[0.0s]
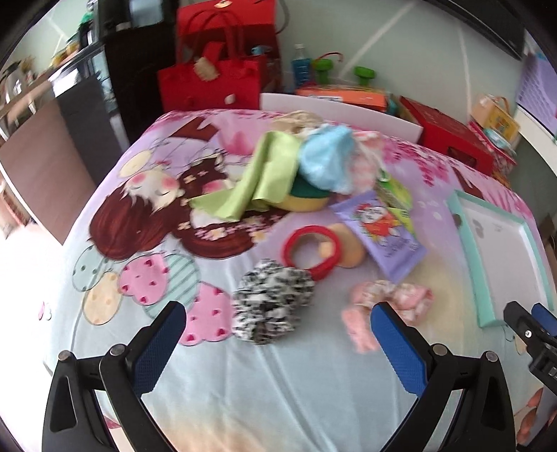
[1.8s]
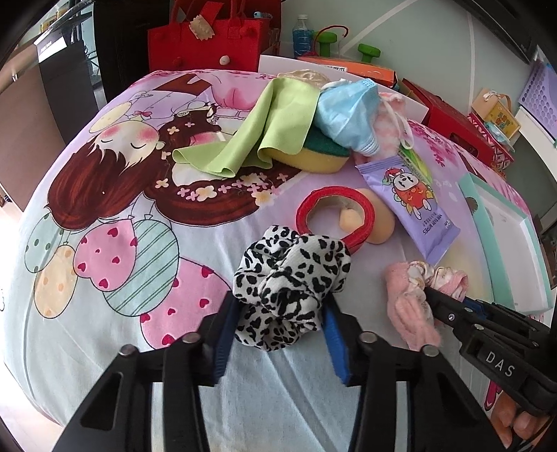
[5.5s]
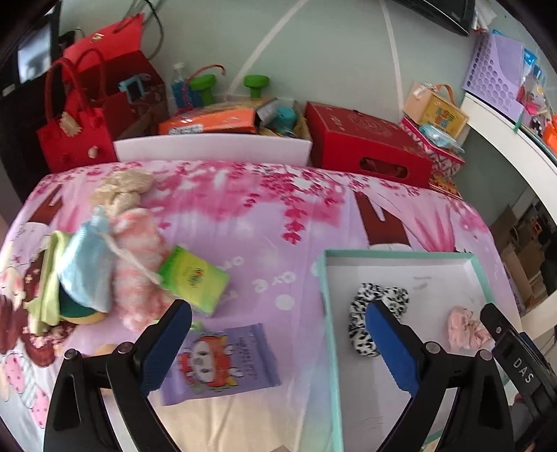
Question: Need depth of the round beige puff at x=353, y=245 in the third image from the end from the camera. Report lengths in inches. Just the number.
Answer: 8.4

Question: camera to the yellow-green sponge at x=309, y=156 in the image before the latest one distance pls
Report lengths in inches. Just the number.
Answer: 7.0

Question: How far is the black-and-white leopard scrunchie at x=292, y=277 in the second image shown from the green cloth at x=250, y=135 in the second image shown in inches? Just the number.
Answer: 4.9

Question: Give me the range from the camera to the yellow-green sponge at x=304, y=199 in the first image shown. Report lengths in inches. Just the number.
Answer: 9.3

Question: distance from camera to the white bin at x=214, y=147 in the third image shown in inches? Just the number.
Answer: 14.7

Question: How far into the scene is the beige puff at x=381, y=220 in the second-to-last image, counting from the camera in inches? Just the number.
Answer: 6.4

